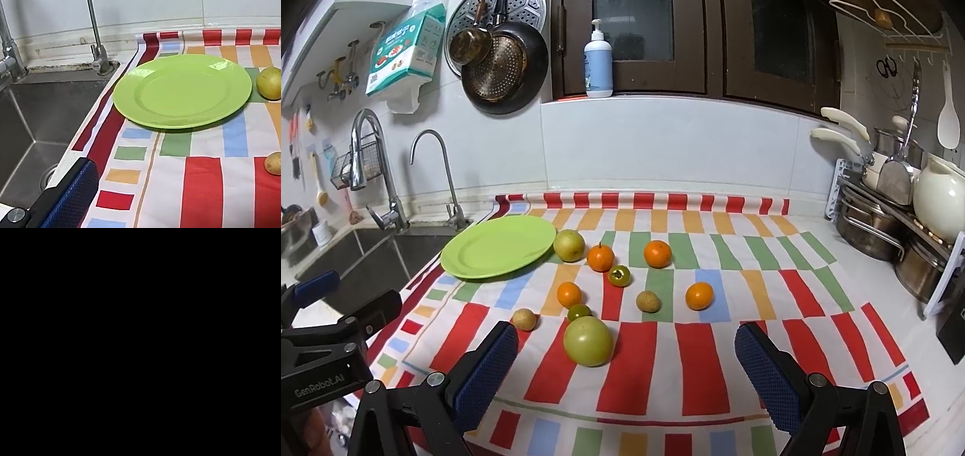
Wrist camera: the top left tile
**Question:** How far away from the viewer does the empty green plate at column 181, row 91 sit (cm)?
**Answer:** 42.1 centimeters.

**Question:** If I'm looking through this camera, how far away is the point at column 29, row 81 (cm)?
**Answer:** 63.4 centimeters.

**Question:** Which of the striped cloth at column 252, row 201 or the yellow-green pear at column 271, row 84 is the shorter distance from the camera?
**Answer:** The striped cloth.

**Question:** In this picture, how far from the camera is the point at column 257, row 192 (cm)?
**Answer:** 24.7 centimeters.

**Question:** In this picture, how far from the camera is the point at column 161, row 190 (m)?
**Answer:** 0.280 meters.

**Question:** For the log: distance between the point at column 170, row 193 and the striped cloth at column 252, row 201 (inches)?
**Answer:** 3.4 inches.

